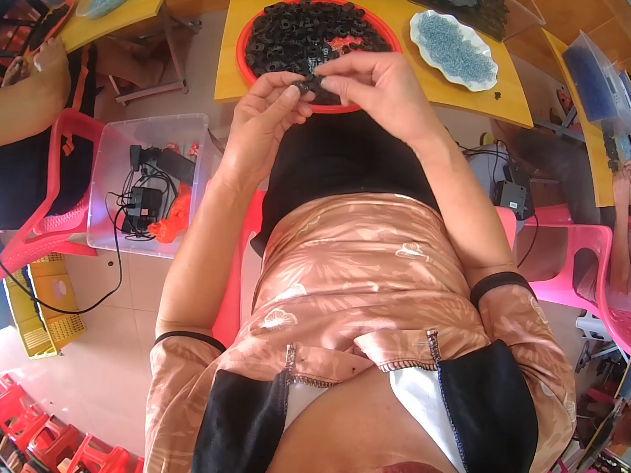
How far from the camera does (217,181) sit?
262 mm

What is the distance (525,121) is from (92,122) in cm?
100.3

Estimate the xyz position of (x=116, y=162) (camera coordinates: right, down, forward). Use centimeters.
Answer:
(-51.3, -18.9, 51.0)

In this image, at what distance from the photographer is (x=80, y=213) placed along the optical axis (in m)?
0.486

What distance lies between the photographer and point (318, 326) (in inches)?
8.43

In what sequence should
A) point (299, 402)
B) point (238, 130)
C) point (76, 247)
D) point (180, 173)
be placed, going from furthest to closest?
point (76, 247), point (180, 173), point (238, 130), point (299, 402)

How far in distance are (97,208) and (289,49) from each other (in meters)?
0.553

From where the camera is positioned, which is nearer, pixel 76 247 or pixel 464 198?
pixel 464 198

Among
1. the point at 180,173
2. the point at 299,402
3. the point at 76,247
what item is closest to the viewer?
the point at 299,402

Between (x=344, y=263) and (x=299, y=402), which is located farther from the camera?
(x=344, y=263)

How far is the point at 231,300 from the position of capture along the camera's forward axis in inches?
13.57

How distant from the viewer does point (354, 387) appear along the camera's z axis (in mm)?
181

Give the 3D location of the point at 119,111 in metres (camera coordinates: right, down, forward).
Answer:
(-0.802, -0.513, 0.755)

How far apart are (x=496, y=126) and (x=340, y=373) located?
1174mm

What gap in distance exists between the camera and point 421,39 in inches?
12.62

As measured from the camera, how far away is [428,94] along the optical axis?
0.352 meters

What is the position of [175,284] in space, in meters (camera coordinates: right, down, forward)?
(-0.166, 0.058, 0.277)

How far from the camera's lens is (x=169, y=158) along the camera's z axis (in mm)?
550

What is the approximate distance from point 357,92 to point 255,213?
0.279 m

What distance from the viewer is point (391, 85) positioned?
0.201m

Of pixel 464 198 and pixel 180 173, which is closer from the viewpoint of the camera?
pixel 464 198

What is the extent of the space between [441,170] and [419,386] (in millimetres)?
199

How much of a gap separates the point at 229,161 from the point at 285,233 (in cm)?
13.5
